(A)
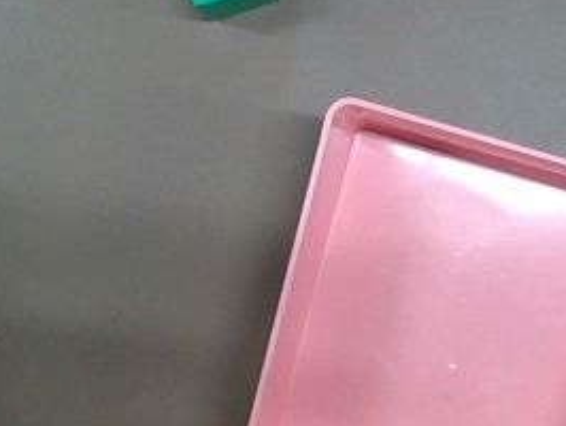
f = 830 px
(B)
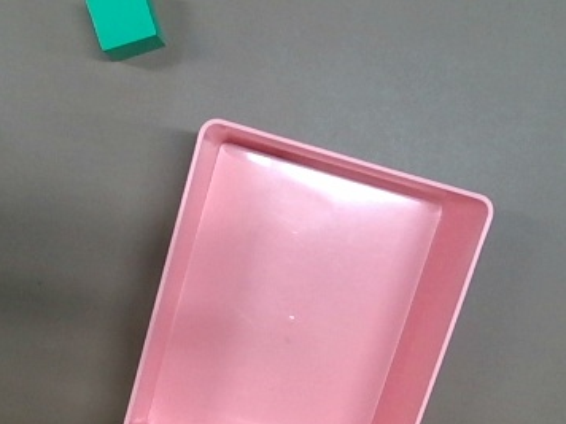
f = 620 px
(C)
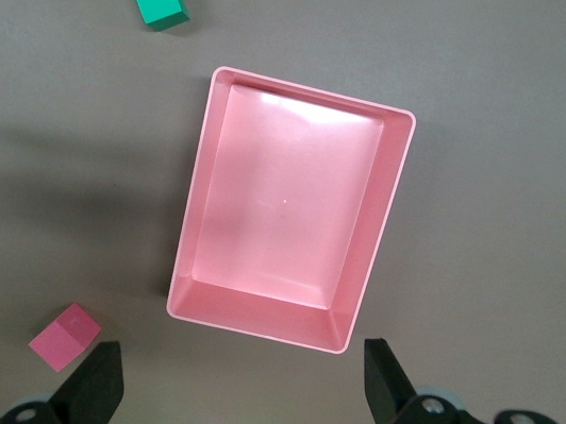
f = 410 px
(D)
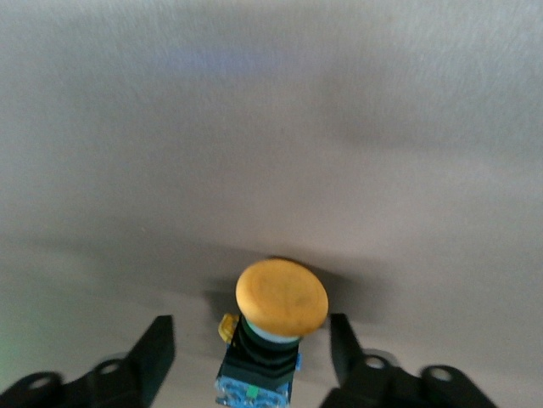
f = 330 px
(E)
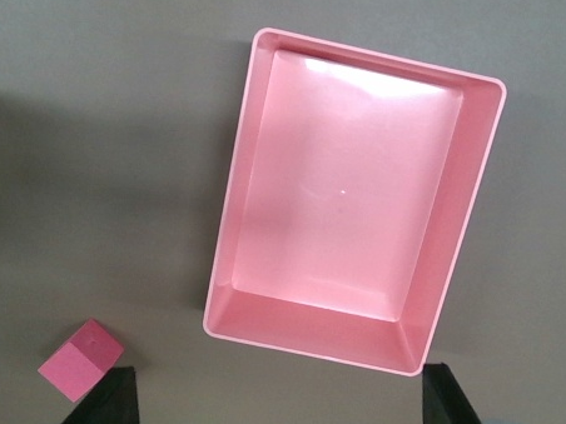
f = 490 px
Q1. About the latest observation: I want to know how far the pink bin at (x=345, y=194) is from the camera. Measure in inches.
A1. 22.5

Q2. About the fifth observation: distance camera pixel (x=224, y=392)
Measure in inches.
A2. 26.0

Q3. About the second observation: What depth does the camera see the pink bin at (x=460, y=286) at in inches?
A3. 19.8

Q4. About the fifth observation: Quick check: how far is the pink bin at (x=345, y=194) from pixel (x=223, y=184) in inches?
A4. 5.7

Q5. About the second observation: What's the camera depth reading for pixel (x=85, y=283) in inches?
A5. 23.1

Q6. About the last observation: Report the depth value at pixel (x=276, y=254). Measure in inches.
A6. 23.7

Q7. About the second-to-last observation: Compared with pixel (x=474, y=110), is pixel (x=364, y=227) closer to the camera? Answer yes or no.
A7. no

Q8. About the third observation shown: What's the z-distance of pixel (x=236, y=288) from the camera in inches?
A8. 24.8

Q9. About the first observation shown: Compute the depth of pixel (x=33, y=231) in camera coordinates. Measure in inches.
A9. 24.5

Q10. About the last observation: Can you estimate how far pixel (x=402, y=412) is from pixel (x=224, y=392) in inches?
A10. 9.4

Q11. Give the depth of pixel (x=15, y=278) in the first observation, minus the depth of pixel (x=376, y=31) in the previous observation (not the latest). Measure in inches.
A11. 20.7

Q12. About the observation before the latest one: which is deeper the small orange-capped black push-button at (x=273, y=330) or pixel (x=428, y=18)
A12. small orange-capped black push-button at (x=273, y=330)

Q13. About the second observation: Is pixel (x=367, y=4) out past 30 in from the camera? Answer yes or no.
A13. no

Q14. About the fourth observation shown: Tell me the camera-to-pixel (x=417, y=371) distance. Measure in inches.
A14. 6.4

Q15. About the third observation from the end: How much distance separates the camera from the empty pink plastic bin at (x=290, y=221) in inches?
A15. 23.8

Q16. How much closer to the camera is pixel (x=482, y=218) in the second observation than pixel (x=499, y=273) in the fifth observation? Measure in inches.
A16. 3.3

